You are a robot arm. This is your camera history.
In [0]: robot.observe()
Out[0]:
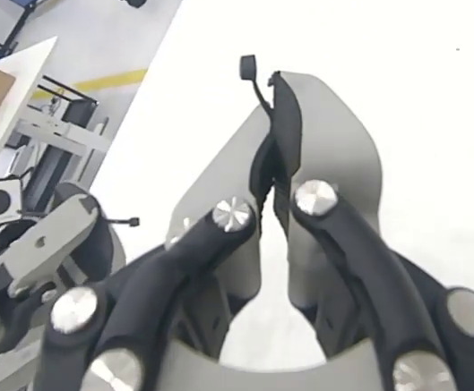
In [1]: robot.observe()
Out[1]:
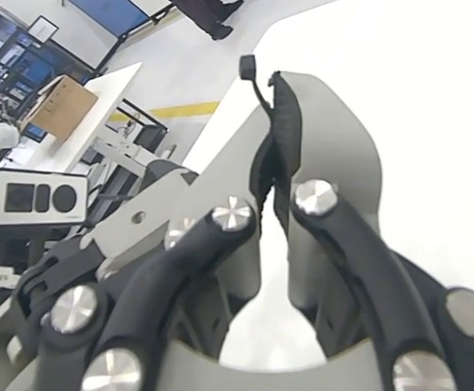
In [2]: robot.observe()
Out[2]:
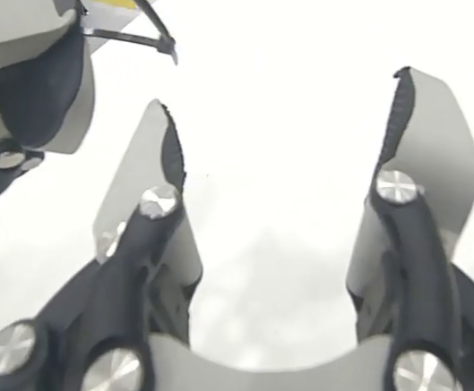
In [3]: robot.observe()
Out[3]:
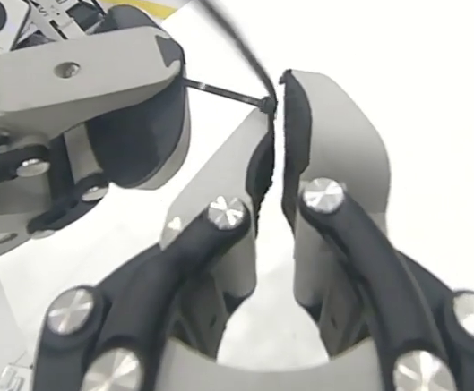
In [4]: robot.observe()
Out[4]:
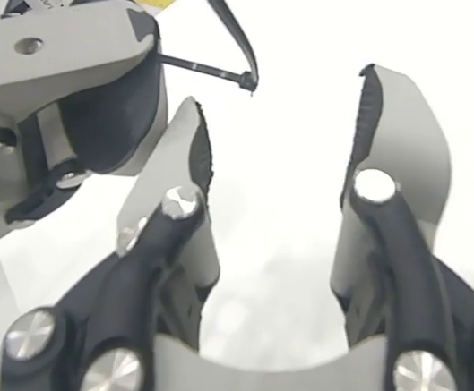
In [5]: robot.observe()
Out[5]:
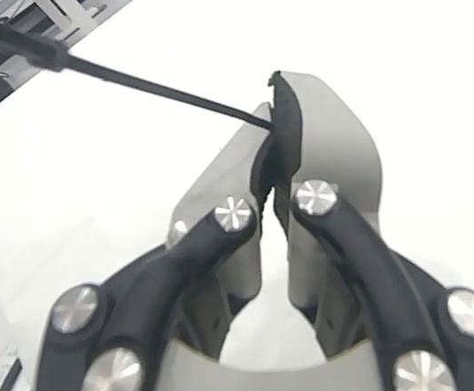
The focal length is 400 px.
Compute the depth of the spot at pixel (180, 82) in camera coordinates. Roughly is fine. 39 cm
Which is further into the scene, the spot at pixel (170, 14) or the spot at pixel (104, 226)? The spot at pixel (170, 14)
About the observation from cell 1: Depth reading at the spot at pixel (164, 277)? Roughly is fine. 8 cm
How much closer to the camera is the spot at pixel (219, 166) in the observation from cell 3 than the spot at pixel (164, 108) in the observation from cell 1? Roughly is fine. 290 cm
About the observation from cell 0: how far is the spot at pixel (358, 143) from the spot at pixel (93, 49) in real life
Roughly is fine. 338 cm
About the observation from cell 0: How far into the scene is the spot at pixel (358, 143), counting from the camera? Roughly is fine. 10 cm
